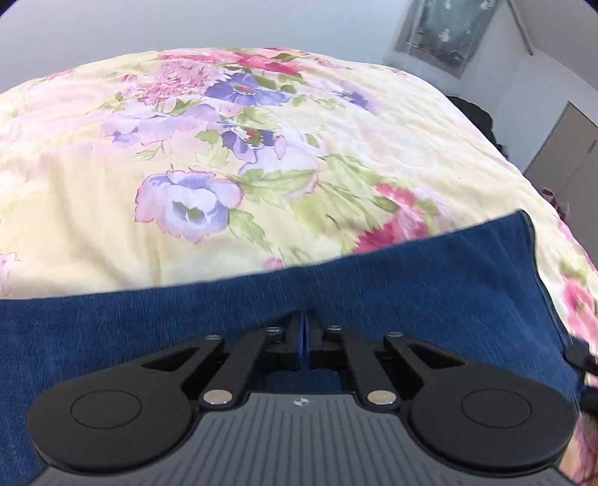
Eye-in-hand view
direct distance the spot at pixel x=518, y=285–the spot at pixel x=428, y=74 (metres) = 2.23
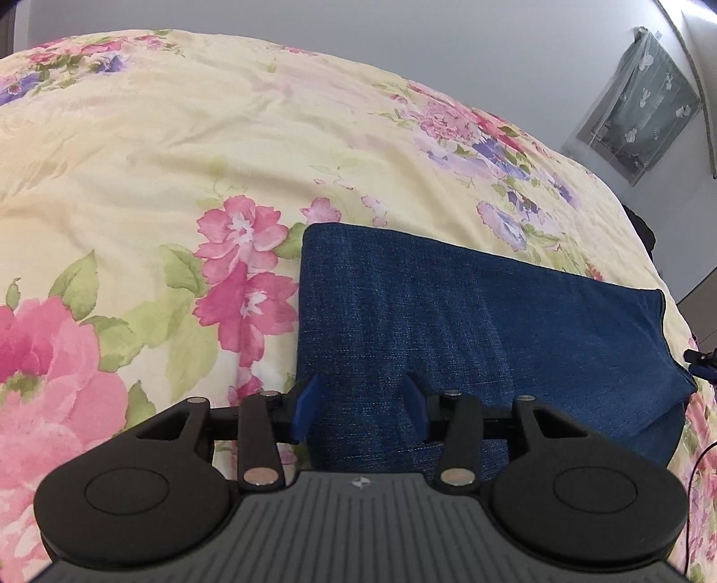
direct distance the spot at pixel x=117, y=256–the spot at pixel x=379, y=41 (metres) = 1.64
